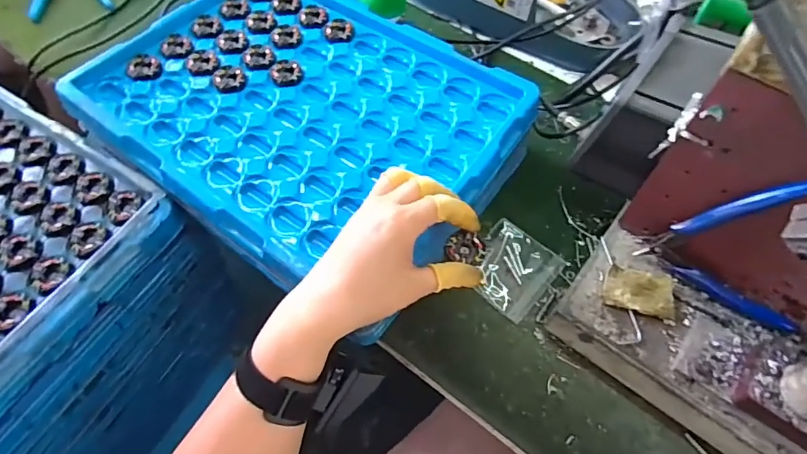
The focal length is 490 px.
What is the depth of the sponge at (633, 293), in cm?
37.6
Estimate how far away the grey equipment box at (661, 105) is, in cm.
40.4
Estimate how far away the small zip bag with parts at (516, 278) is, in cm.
44.5
